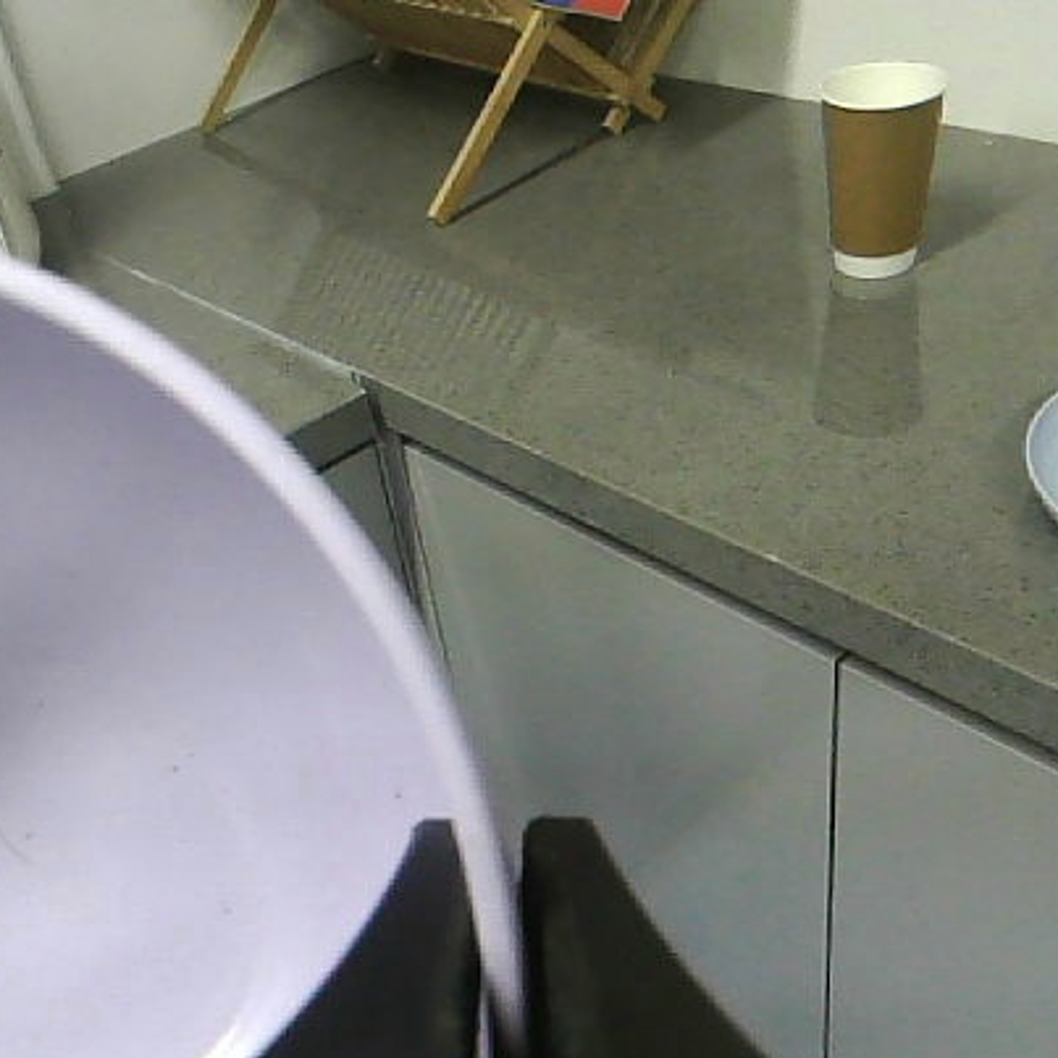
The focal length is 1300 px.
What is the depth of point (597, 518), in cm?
83.4
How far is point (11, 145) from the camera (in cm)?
134.3
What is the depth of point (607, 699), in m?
0.956
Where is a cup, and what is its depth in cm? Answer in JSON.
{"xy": [880, 103], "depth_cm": 94.7}
